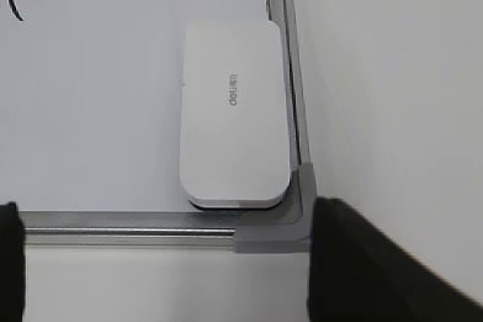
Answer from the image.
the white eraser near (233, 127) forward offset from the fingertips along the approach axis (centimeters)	21
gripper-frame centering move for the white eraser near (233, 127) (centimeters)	right by 4, down by 7
